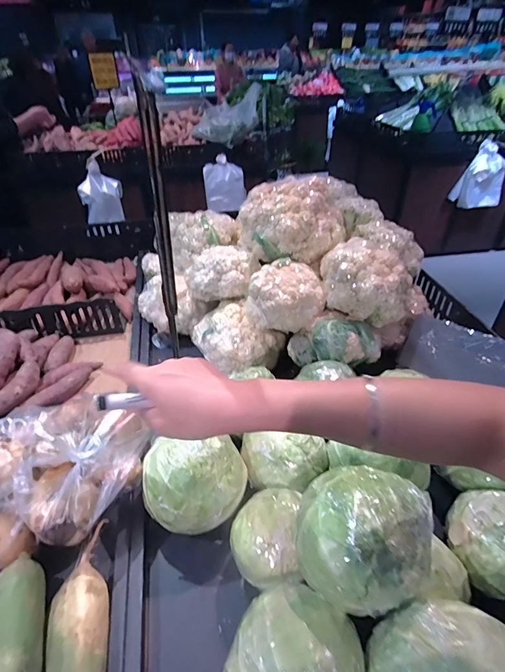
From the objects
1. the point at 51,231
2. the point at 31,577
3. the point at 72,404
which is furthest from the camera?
the point at 51,231

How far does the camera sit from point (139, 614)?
0.519m

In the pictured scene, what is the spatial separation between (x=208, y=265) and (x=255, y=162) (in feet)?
6.078

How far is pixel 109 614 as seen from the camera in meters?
0.510

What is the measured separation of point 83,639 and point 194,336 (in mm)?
590

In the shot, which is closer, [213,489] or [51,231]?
[213,489]

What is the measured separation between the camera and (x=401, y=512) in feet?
1.347

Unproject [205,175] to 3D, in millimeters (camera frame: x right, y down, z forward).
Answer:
(-292, -1006, 2339)

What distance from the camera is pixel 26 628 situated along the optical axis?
42.3 cm

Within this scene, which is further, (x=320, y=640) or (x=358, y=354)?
(x=358, y=354)

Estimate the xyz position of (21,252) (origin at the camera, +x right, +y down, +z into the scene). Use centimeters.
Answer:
(-139.8, -50.6, 226.9)

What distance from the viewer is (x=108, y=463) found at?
56.9 centimetres

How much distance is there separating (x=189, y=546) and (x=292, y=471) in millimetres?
212

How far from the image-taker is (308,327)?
2.670ft

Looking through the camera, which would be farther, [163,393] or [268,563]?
[268,563]

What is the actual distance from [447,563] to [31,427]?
0.674m

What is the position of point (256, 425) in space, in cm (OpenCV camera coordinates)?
(0.3, 7.9, 32.7)

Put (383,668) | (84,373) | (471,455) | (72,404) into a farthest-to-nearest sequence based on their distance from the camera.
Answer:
1. (84,373)
2. (72,404)
3. (383,668)
4. (471,455)

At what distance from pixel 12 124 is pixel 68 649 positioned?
2583 millimetres

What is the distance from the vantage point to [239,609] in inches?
21.43

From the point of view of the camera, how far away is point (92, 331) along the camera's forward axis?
1.023 meters

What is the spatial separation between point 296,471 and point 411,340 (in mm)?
416

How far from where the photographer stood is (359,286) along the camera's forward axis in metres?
0.768
